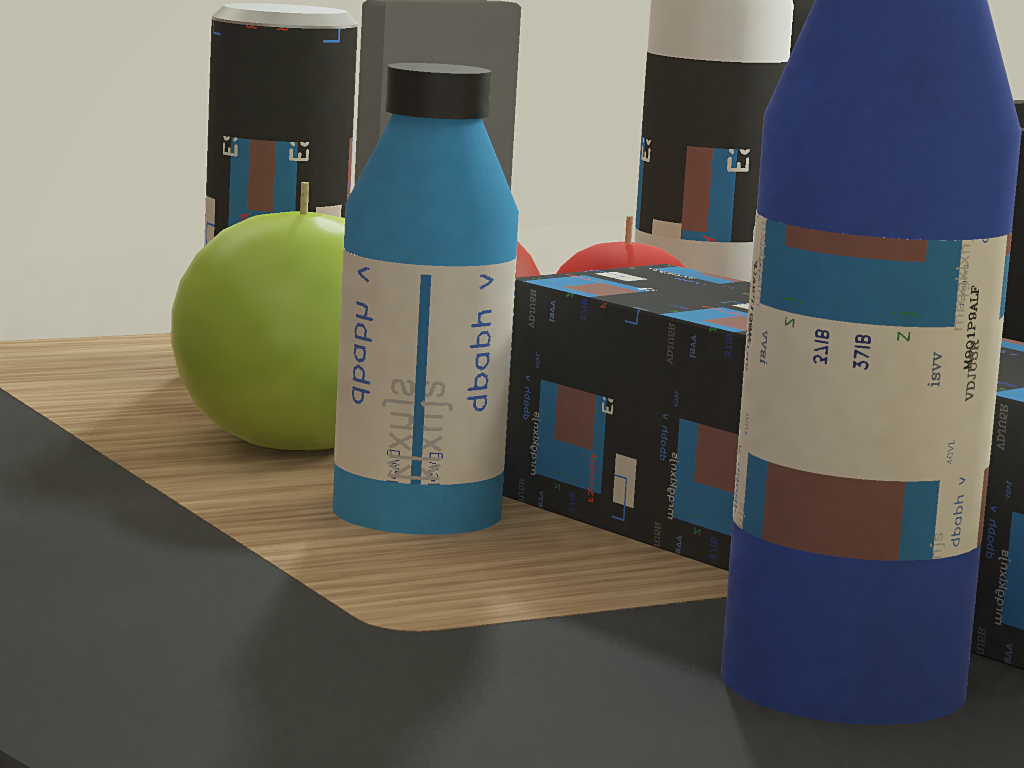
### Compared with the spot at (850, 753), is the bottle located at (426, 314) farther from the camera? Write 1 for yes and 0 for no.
1

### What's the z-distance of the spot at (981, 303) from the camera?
58.3 centimetres

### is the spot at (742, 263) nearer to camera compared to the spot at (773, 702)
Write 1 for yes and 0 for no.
0

